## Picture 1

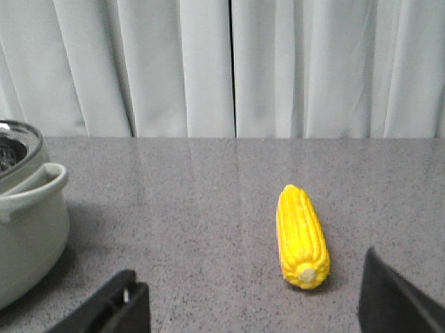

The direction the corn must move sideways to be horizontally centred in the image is left.
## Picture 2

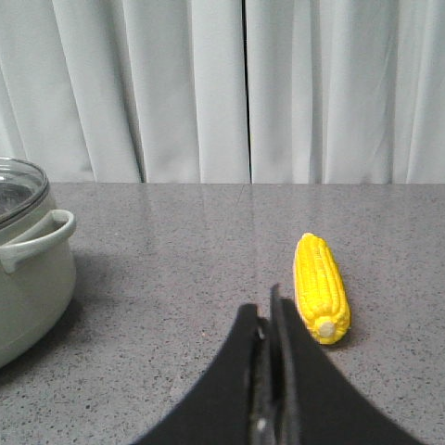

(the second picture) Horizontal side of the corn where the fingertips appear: left
